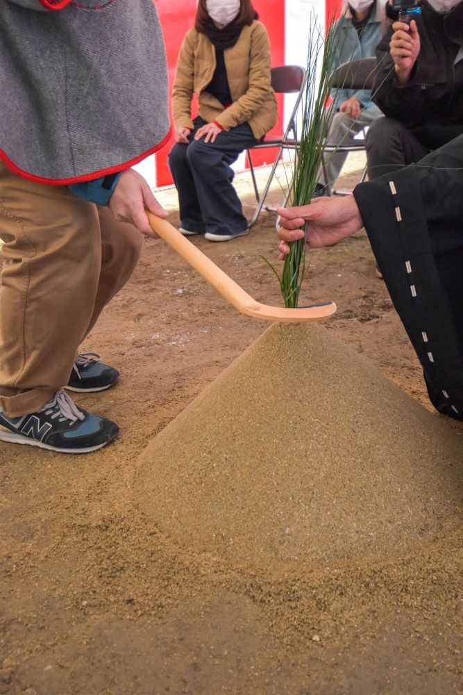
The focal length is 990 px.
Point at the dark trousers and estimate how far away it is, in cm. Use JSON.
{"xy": [210, 180], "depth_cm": 415.4}
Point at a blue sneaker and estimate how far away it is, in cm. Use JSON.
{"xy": [91, 374], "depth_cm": 273.8}
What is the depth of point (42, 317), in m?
2.291
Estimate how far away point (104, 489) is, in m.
2.263
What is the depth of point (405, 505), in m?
2.091
